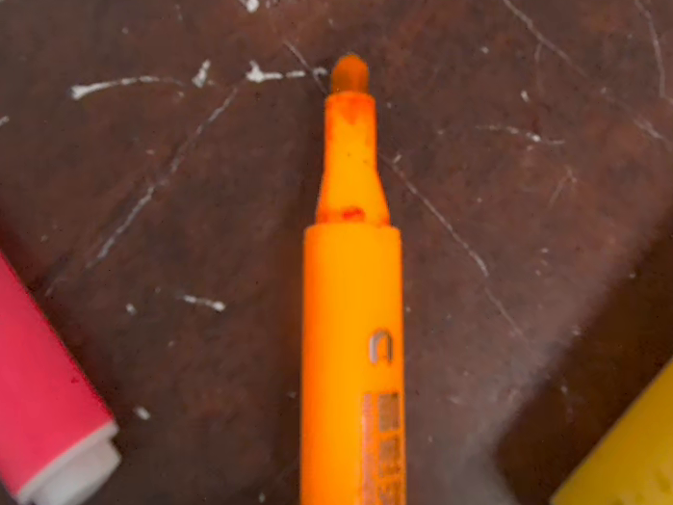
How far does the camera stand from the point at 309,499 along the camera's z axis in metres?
0.091

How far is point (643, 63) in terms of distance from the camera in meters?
0.111

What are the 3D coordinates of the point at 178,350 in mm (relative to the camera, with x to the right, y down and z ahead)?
(-25, 14, 106)

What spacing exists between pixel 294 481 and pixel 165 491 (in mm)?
20

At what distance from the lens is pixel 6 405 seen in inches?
3.65

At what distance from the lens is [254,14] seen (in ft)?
0.366

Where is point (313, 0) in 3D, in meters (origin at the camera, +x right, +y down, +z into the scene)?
(-0.004, -0.042, 0.112)

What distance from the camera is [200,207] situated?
0.108 meters

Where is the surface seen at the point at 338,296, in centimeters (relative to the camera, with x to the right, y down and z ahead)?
(0.0, 0.5, 9.2)

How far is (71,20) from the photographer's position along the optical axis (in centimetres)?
11.1

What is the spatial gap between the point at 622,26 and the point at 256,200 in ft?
0.233

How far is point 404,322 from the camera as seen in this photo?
10.7cm

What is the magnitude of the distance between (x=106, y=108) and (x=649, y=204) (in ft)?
0.307

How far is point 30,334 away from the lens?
96mm

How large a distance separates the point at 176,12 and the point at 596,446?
94 millimetres

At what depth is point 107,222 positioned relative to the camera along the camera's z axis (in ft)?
0.354

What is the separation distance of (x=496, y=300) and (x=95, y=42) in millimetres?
79

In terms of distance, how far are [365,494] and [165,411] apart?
0.035 meters
